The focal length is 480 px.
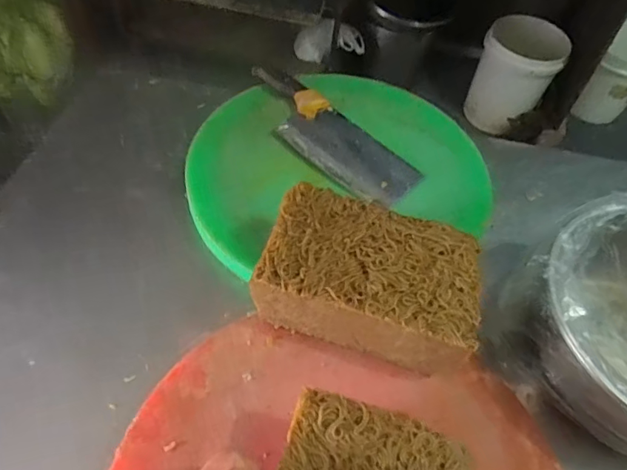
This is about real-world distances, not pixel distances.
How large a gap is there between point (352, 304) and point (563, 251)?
221 millimetres

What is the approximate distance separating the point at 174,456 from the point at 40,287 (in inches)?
10.06

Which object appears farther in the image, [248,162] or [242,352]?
[248,162]

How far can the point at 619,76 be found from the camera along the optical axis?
73.69 inches

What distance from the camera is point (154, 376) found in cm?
49.3

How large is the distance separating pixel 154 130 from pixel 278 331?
37.3cm

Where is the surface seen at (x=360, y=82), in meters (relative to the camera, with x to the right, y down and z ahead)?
(0.073, -0.236, 0.741)

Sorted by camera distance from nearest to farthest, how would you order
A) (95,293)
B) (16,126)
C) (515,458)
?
(515,458), (95,293), (16,126)

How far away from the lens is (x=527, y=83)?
68.06 inches

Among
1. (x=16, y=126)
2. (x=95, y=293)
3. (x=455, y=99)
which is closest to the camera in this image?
(x=95, y=293)

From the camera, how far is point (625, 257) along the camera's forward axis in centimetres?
53.8

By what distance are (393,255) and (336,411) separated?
0.537ft

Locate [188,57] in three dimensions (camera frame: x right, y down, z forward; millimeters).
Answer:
(-466, -660, 1782)

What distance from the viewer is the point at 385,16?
1.737 meters

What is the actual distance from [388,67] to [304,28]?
39.2 centimetres

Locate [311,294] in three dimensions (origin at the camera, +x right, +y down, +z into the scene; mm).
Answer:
(-2, 56, 450)

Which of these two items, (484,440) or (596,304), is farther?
(596,304)

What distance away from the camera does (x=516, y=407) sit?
1.555 ft

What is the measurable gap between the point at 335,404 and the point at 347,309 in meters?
0.087

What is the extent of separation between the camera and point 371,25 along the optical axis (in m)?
1.762

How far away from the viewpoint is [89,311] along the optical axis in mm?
529

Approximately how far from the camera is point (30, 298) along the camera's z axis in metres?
0.532
